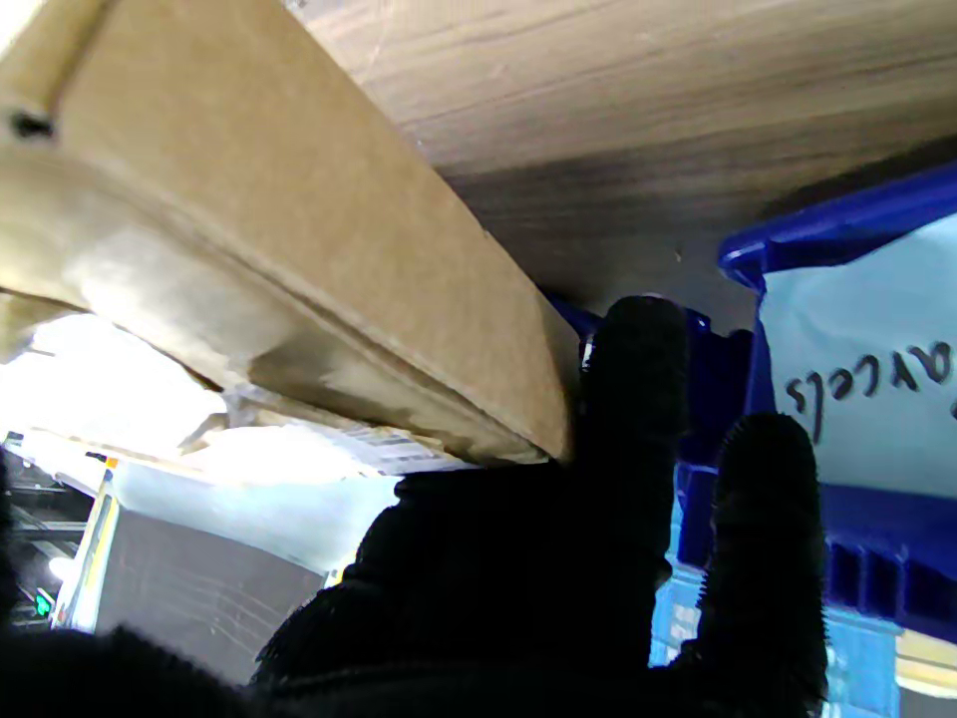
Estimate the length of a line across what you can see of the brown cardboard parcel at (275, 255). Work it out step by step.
True span: about 4.6 cm
Edges: (220, 384), (350, 80)
Span in the image = sqrt((350 - 220)^2 + (384 - 80)^2) = 331 px
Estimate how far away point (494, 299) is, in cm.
9.5
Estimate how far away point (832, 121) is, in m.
0.164
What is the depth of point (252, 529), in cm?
79.0
